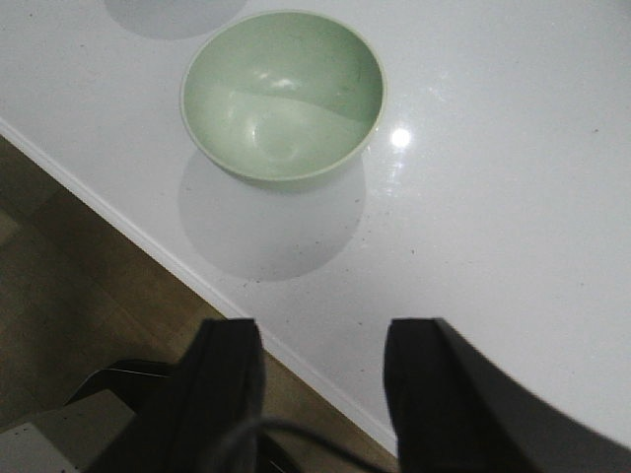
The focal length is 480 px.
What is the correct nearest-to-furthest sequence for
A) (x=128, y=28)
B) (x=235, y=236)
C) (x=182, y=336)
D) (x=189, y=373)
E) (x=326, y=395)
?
1. (x=189, y=373)
2. (x=326, y=395)
3. (x=235, y=236)
4. (x=128, y=28)
5. (x=182, y=336)

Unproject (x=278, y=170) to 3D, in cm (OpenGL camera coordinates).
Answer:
(-2.4, 3.9, -35.2)

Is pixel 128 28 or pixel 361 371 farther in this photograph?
pixel 128 28

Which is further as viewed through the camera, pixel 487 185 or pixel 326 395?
pixel 487 185

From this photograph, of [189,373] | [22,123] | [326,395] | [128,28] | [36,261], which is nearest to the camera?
[189,373]

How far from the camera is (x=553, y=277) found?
32.7 cm

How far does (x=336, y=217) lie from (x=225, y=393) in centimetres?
26.7

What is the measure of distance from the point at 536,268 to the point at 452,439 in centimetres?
28.5

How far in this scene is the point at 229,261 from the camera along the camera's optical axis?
33.7cm

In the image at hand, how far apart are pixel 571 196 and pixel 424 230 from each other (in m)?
0.11

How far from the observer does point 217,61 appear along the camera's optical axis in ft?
1.10

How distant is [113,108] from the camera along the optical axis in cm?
38.8

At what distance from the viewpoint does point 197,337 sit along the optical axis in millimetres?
100

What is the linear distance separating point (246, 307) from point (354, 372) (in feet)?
0.27

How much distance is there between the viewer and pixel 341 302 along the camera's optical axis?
32.4 cm

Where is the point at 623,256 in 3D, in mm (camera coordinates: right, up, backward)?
(210, -21, -331)

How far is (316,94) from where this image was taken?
36.3 centimetres

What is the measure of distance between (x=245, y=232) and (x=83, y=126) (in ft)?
0.52

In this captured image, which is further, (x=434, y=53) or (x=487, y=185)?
(x=434, y=53)

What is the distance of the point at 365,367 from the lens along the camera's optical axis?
0.31 meters

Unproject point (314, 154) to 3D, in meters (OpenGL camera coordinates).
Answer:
(0.001, 0.052, -0.354)

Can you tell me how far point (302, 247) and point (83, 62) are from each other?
0.25m

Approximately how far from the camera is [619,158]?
36.0 cm
